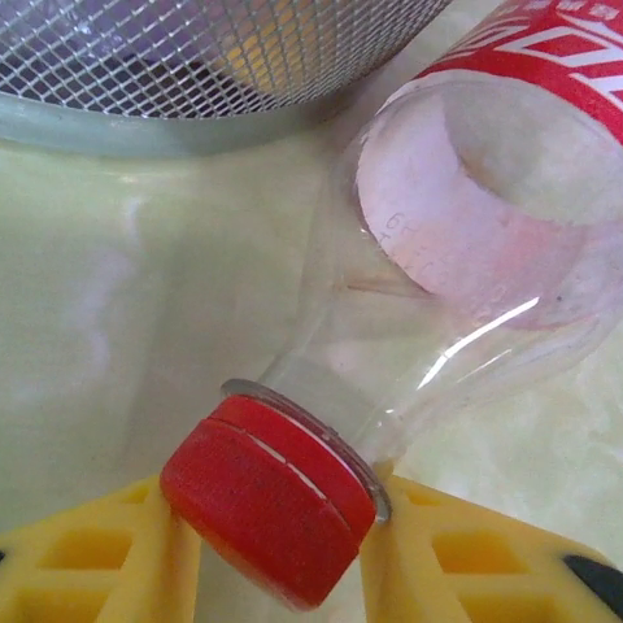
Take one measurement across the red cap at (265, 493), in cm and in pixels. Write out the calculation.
Physical size ≈ 2.8 cm
Endpoints: (189, 436), (352, 558)
Size in the image = √((352 − 189)² + (558 − 436)²) = 204 px
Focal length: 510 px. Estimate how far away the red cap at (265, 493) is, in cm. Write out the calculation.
Depth = focal length × physical size / size in the image = 510 × 2.8 / 204 = 7.0 cm
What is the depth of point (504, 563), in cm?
6.5
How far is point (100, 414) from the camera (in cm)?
10.0
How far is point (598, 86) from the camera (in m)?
0.088
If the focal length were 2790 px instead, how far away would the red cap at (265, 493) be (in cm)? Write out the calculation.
Depth = focal length × physical size / size in the image = 2790 × 2.8 / 204 = 38.3 cm
